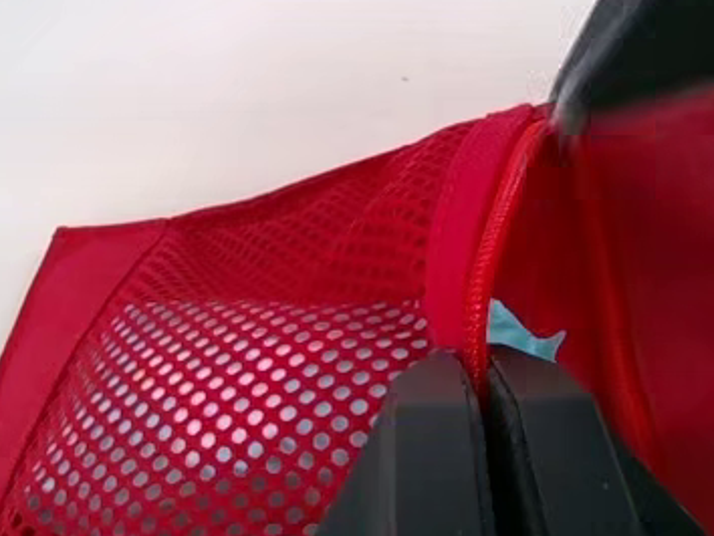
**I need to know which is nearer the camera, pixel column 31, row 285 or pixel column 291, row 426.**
When pixel column 31, row 285 and pixel column 291, row 426 are compared by distance to the camera, the closer is pixel column 291, row 426.

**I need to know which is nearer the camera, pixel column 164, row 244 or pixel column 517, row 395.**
When pixel column 164, row 244 and pixel column 517, row 395 are compared by distance to the camera, the closer is pixel column 517, row 395.

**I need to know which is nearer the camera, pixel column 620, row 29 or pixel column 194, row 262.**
When pixel column 620, row 29 and pixel column 194, row 262 are compared by distance to the camera, the closer is pixel column 620, row 29.

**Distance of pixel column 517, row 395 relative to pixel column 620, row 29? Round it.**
The Euclidean distance from pixel column 620, row 29 to pixel column 517, row 395 measures 2 inches.

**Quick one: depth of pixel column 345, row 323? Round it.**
The distance between the lens and pixel column 345, row 323 is 5 inches.

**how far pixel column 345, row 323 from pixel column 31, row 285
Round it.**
As the crow flies, pixel column 345, row 323 to pixel column 31, row 285 is 4 inches.

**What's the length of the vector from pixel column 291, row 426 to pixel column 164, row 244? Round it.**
Measured in 3D, the distance from pixel column 291, row 426 to pixel column 164, row 244 is 4 inches.

